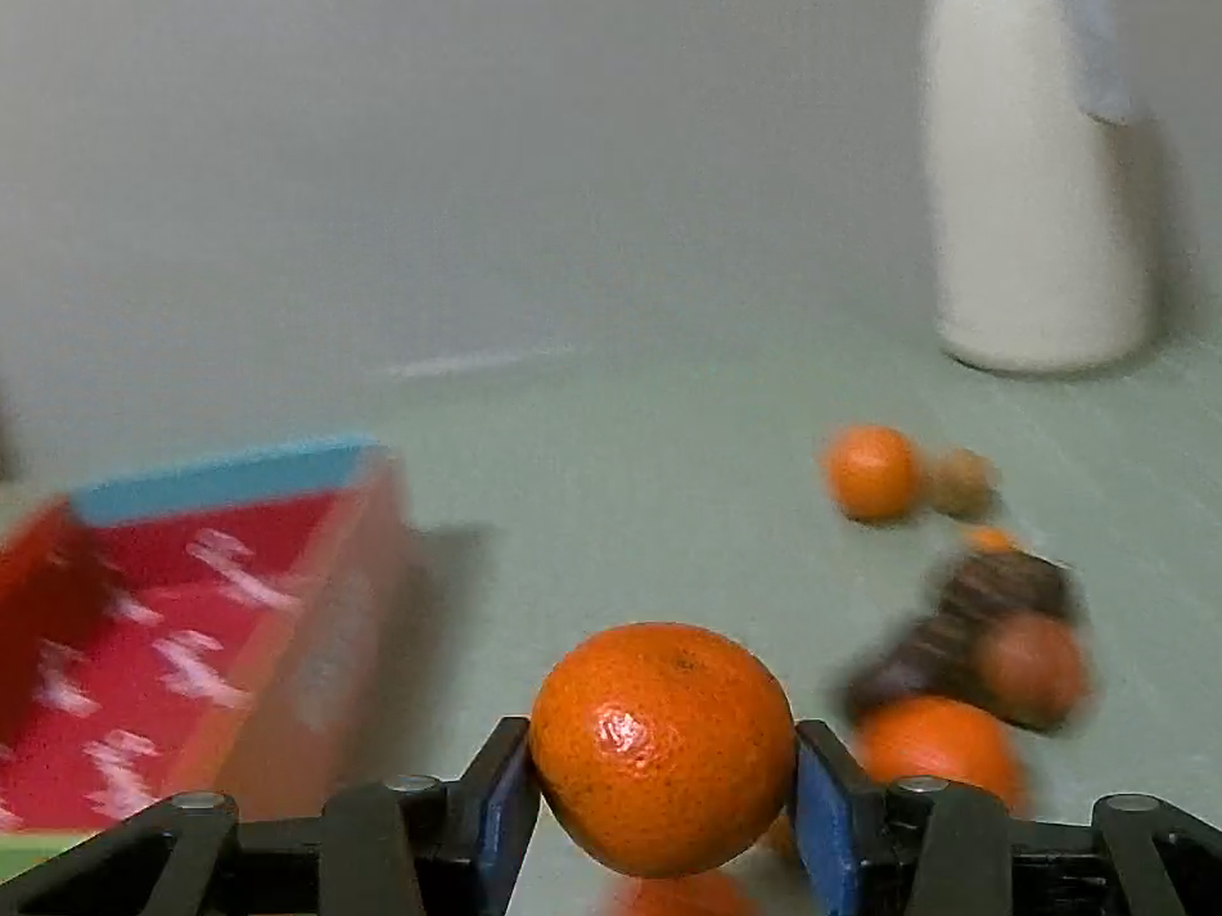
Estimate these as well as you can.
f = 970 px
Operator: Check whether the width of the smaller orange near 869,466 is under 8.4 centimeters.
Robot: Yes.
